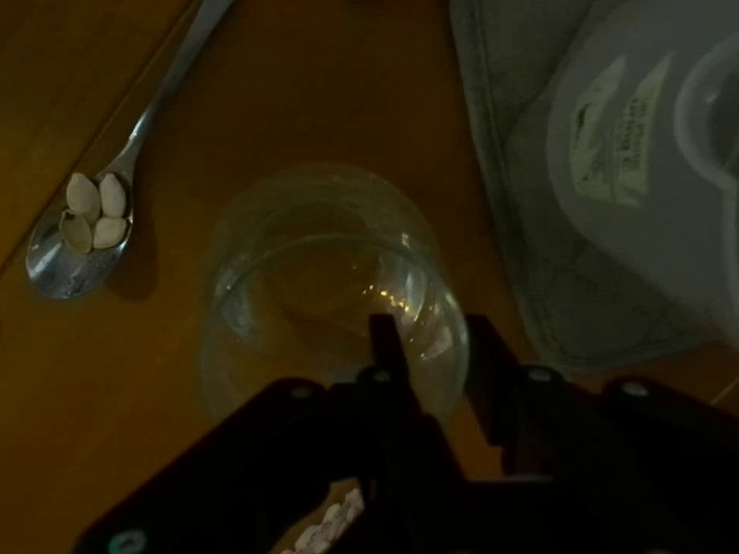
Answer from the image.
[request] Let me know whether the surface at 90,274 is farther from the camera than 30 cm.
[reply] No
[request] Tell me the distance between the camera and the metal spoon @ 166,85. I need it in centimeters. Leave out the unit.
[reply] 21.7
[request] What's the z-distance of the surface at 653,187 from the camera in centimeters? Leave out the unit.
[reply] 14.9
[request] Is the surface at 634,241 nearer to the point the photo was taken from than the surface at 555,55?
[reply] Yes
[request] farther from camera: the surface at 175,420 or the surface at 672,235?
[reply] surface at 175,420
[request] What's the depth of the surface at 225,171 in this frame in centimeters? Leave out the unit.
[reply] 23.3
